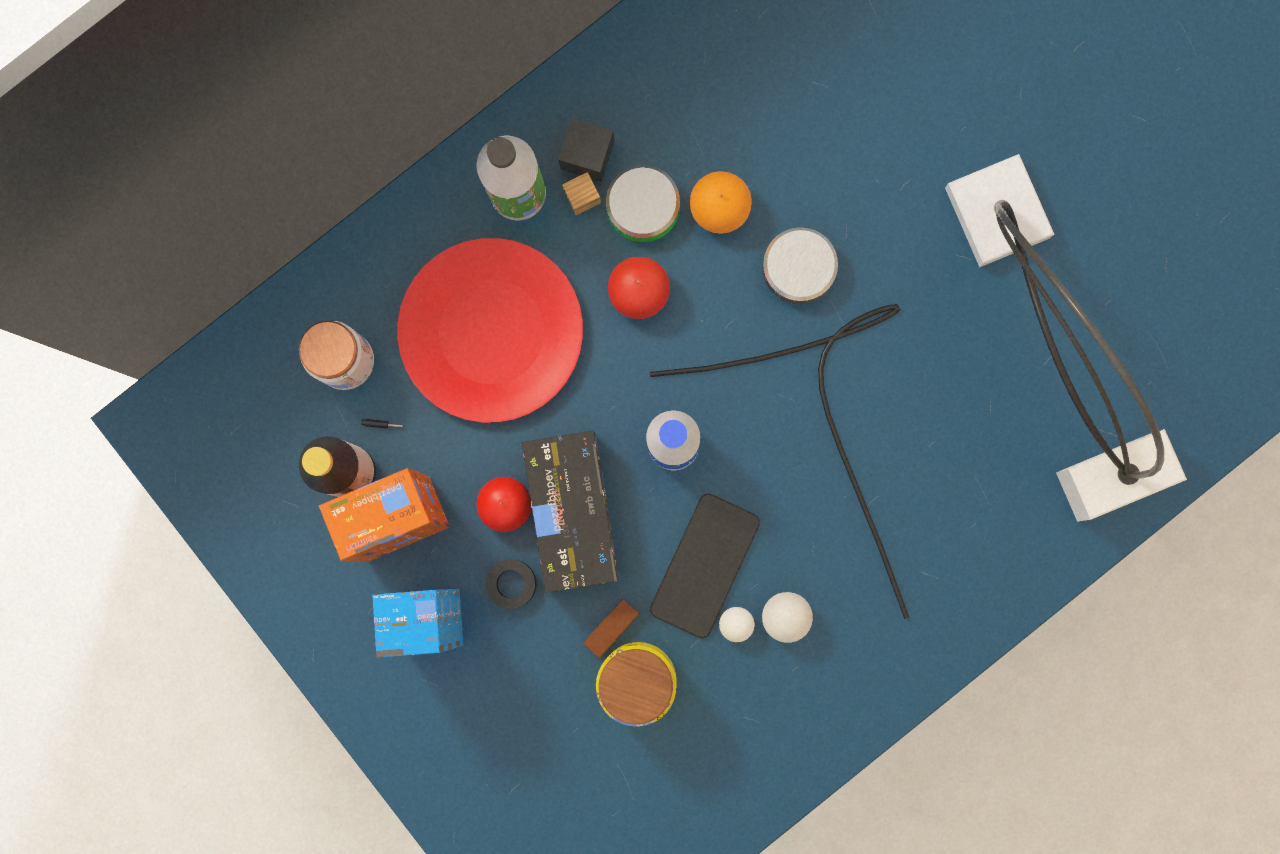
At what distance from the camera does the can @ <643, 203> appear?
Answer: 2.06 metres
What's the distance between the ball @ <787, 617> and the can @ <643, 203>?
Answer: 0.50 metres
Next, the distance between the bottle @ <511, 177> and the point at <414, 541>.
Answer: 0.43 metres
